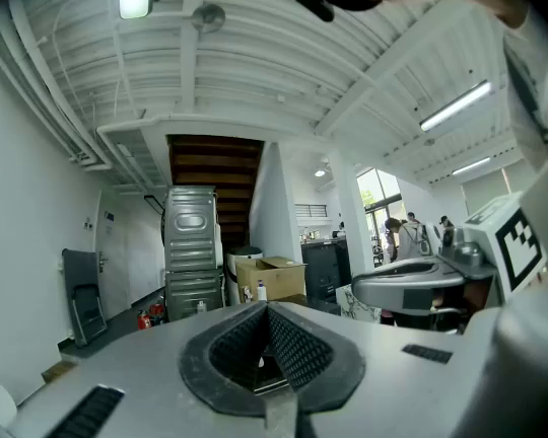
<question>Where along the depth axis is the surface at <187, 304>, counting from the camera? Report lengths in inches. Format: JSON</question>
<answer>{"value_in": 43.4}</answer>
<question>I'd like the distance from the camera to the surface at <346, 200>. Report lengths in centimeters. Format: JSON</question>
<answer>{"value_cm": 192.5}</answer>
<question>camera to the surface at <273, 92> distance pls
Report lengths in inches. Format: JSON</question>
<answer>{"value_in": 55.8}</answer>
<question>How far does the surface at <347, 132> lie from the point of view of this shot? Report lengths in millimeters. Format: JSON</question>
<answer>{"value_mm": 2079}</answer>
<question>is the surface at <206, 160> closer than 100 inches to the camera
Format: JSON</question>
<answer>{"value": true}</answer>
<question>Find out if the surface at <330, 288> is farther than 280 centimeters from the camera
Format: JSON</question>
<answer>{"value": false}</answer>
